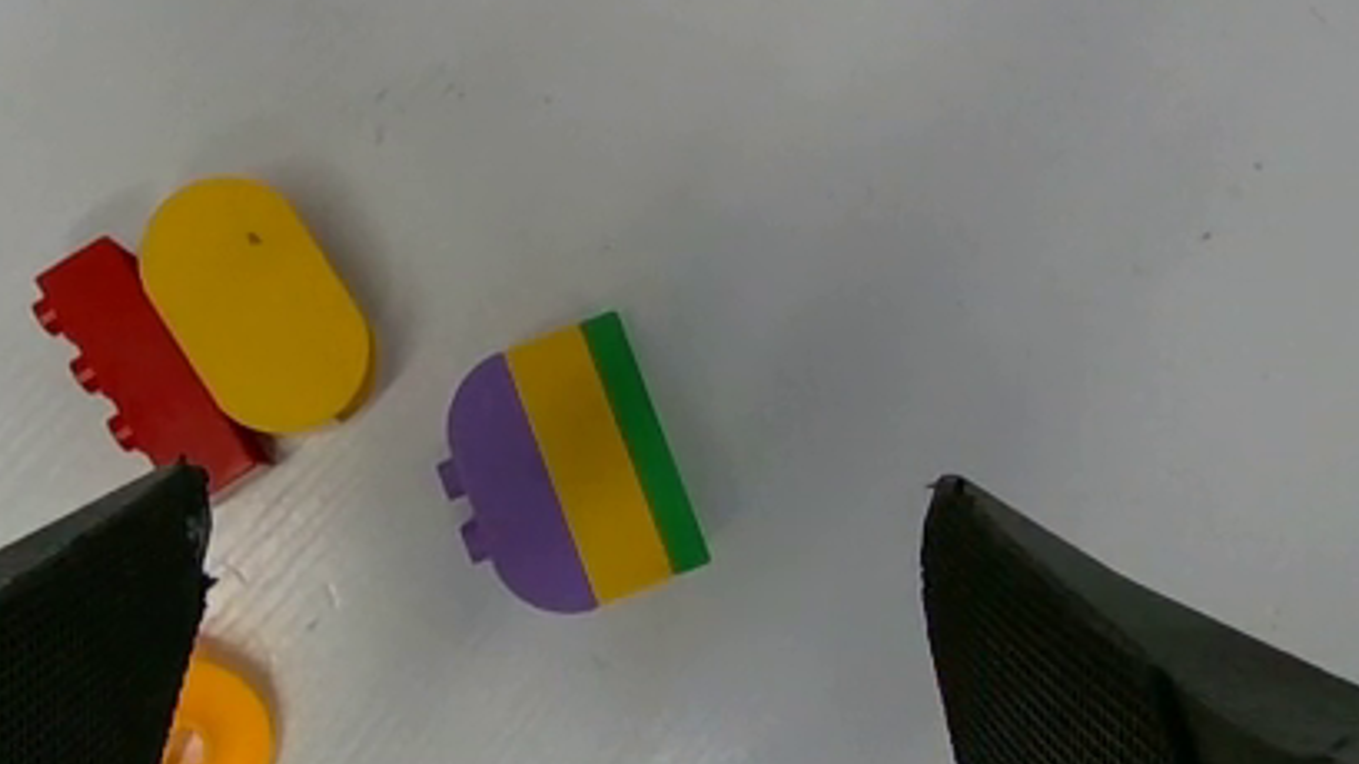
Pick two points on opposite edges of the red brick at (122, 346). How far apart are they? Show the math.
Physical size ≈ 6.4 cm
Edge pixels: (61, 260), (223, 487)
Size in the image = √((223 - 61)² + (487 - 260)²) = 279 px
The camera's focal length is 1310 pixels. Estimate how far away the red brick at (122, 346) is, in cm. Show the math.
Depth = focal length · physical size / size in the image = 1310 · 6.4 / 279 = 30.1 cm
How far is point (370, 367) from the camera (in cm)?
30.4
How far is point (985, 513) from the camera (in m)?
0.129
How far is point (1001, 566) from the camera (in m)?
0.118
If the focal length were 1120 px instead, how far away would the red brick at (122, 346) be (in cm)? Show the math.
Depth = focal length · physical size / size in the image = 1120 · 6.4 / 279 = 25.7 cm
